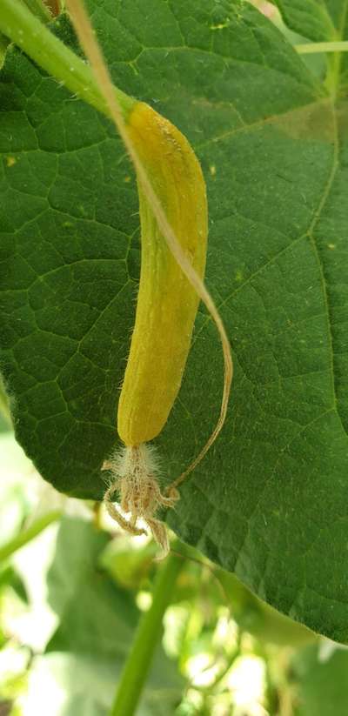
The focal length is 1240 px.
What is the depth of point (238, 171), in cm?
25.5
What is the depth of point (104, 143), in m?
0.245
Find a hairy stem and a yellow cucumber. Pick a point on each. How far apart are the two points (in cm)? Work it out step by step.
Hairy stem: pixel (145, 640), depth ≈ 31.9 cm
Yellow cucumber: pixel (162, 277), depth ≈ 20.3 cm
Offset across the image ≈ 8.6 cm
Depth offset = 31.9 − 20.3 = 11.6 cm
Distance = √(offset across the image² + depth offset²) = √(8.6² + 11.6²) = 14.4 cm
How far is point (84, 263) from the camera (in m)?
0.245
